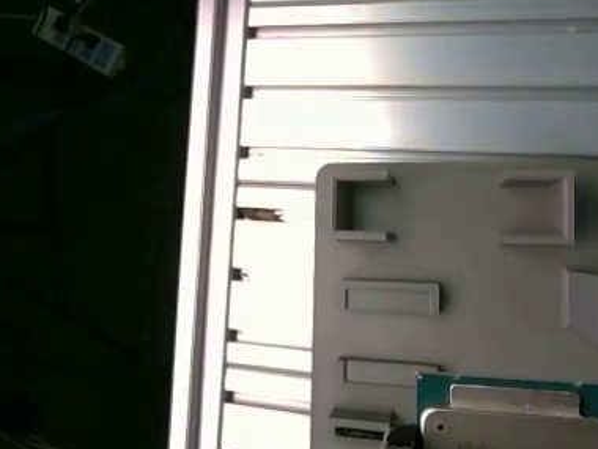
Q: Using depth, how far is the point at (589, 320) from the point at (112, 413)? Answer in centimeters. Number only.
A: 109.4
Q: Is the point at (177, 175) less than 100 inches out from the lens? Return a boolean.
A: True
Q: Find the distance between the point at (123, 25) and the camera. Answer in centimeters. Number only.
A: 121.4
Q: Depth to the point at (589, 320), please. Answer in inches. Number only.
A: 11.0
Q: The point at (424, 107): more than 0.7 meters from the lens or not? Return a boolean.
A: False
